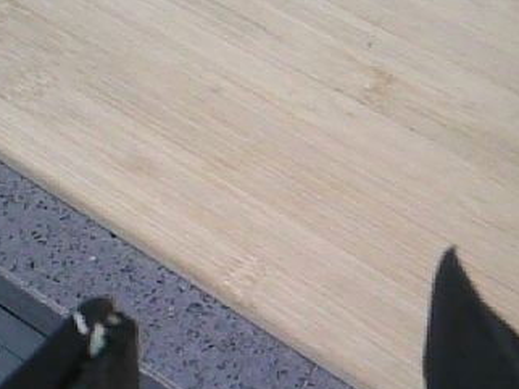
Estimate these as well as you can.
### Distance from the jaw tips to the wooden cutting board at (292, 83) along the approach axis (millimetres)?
257 mm.

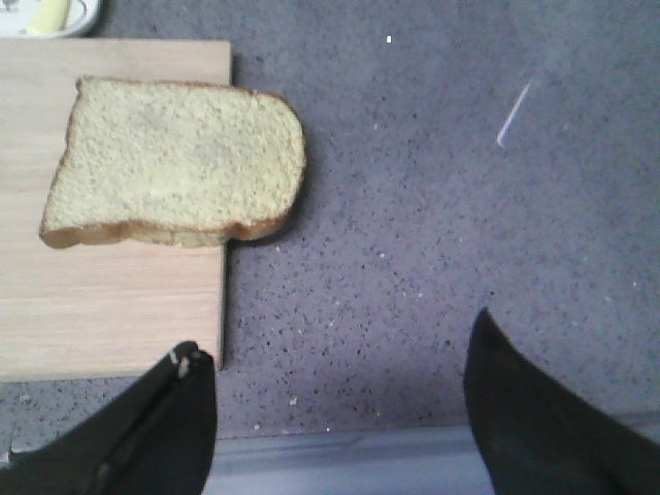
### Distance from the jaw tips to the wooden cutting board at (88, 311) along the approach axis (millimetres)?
143 mm.

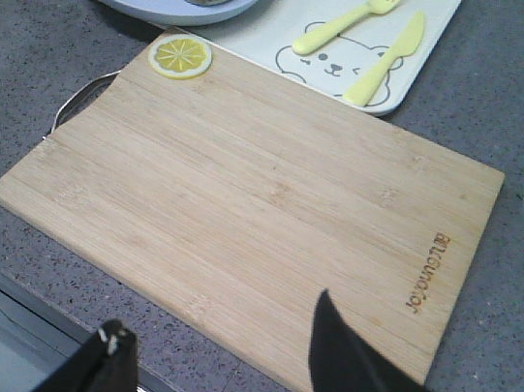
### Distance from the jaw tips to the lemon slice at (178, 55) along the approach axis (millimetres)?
372 mm.

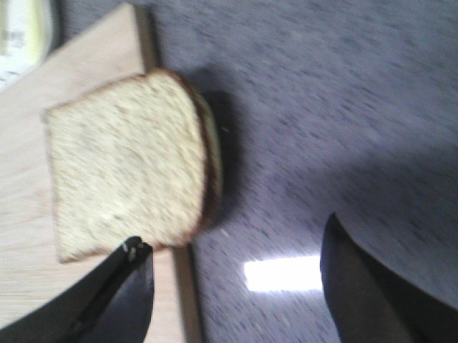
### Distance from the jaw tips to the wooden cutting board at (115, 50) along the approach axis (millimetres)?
177 mm.

